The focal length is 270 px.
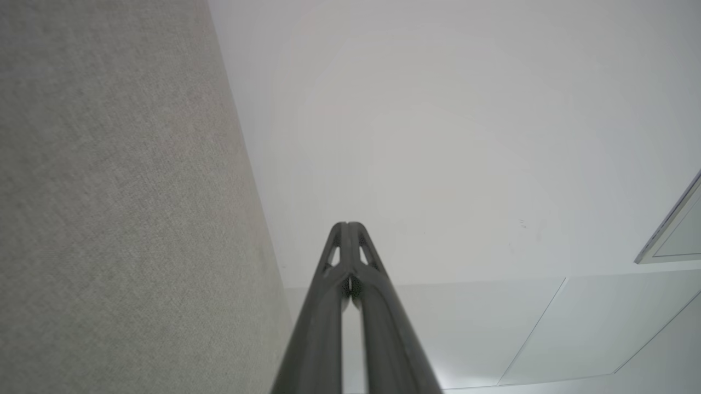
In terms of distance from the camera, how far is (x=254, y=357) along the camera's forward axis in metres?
0.36

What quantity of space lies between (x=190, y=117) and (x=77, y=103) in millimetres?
111

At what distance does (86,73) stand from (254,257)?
11.75 inches

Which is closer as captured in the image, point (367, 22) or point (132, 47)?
point (132, 47)

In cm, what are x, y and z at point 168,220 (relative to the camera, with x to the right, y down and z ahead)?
(-14.0, 2.7, 20.4)

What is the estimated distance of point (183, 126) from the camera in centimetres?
23.2

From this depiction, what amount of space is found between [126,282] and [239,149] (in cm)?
22.9

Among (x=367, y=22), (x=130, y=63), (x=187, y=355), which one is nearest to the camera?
(x=130, y=63)

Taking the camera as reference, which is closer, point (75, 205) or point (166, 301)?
point (75, 205)

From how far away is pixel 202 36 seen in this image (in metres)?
0.28

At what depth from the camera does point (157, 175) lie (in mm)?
195

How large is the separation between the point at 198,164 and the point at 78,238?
12.6cm

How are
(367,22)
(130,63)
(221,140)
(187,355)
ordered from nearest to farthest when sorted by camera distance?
1. (130,63)
2. (187,355)
3. (221,140)
4. (367,22)

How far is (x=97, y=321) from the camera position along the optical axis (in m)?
0.14

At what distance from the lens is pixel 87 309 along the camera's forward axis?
5.45 inches

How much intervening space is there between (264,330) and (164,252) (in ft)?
0.91

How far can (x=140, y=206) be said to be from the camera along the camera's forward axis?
0.583 ft

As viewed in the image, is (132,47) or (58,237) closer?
(58,237)

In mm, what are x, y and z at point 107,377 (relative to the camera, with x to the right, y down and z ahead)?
(-144, 116, 148)

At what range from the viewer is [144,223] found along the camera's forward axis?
0.590 feet

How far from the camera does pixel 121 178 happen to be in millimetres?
164

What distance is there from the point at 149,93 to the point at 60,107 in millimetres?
72

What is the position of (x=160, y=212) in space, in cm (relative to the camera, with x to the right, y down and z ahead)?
(-14.1, 2.0, 19.6)
